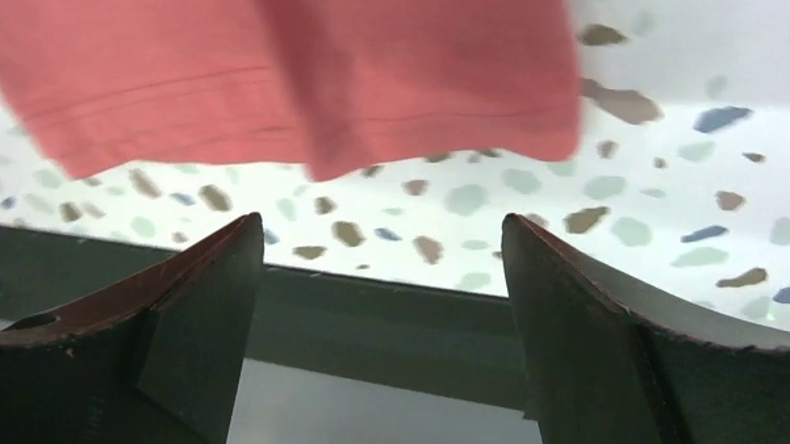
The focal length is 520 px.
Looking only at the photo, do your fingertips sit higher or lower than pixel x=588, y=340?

higher

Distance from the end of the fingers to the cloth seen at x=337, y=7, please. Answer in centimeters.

7.9

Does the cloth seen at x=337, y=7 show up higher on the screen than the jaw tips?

yes

